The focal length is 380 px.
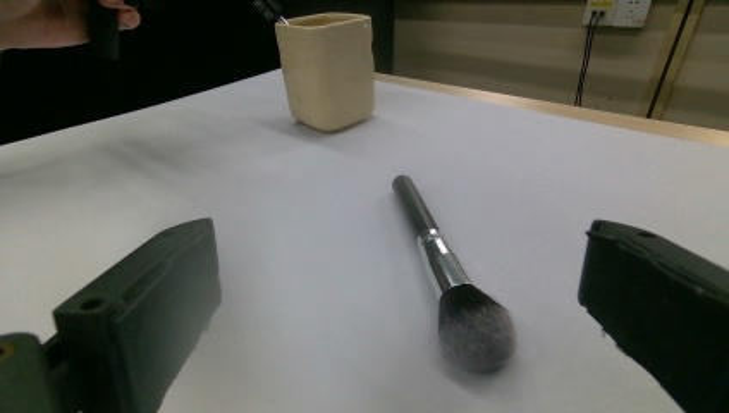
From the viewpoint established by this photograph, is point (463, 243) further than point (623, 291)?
Yes

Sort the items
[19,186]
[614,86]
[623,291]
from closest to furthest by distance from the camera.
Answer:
1. [623,291]
2. [19,186]
3. [614,86]

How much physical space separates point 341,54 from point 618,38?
4.049 feet

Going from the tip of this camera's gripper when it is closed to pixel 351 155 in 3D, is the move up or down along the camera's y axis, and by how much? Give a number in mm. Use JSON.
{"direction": "up", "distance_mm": 55}

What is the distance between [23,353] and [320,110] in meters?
0.363

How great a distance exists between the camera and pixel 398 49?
5.557ft

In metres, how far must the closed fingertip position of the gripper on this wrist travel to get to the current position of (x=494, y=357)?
0.087

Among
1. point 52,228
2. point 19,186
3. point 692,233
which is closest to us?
point 692,233

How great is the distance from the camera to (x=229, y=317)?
0.206 metres

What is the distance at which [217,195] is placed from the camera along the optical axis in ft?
1.039

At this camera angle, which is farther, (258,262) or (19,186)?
(19,186)

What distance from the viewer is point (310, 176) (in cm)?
33.4

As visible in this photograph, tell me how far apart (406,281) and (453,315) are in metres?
0.055

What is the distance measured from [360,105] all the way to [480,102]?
0.157m

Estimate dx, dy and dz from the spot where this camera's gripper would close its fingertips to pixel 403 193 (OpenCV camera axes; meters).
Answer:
(0.020, -0.015, 0.163)

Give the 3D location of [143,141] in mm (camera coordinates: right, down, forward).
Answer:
(-258, -75, 436)

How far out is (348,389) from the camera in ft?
0.545

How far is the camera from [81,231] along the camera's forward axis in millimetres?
288

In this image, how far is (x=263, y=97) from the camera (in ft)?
1.797

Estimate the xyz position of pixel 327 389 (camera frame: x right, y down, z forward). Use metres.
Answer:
(-0.016, 0.082, 0.167)

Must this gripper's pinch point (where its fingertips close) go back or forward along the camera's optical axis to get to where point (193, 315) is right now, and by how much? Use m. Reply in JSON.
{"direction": "back", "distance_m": 0.038}

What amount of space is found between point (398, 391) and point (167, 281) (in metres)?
0.129

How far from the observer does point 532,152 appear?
13.37 inches

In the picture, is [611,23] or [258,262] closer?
[258,262]

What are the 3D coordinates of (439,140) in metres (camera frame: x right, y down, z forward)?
(0.076, -0.066, 0.378)

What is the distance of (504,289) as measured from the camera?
20.8 cm

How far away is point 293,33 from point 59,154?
30.5 centimetres
